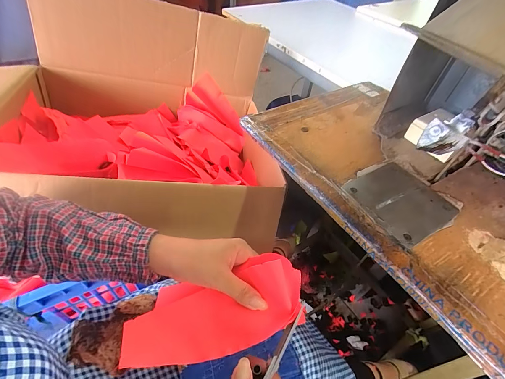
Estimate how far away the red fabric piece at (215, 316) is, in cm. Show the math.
Edge pixels: (121, 346), (300, 285)
Physical size ≈ 21.0 cm
Apparent size = √((300 − 121)² + (346 − 285)²) = 189 px
Focal length ≈ 270 px
Depth = focal length × physical size ÷ apparent size = 270 × 21.0 ÷ 189 = 30.0 cm
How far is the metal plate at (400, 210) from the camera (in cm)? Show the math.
Edge pixels: (363, 169), (435, 231)
Physical size ≈ 14.5 cm
Apparent size = √((435 − 363)² + (231 − 169)²) = 95 px
Depth = focal length × physical size ÷ apparent size = 270 × 14.5 ÷ 95 = 41.2 cm
